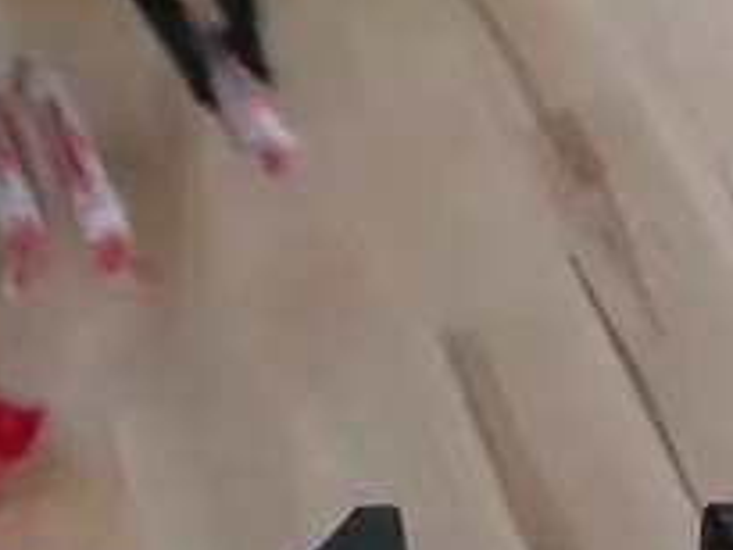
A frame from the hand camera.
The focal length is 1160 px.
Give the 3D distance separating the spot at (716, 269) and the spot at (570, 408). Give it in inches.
2.5
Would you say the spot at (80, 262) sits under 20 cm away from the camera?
nope
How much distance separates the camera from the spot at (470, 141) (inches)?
13.9
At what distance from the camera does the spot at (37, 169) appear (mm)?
345
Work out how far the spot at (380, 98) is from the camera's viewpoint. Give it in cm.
36.3
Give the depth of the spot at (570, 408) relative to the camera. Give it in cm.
29.8
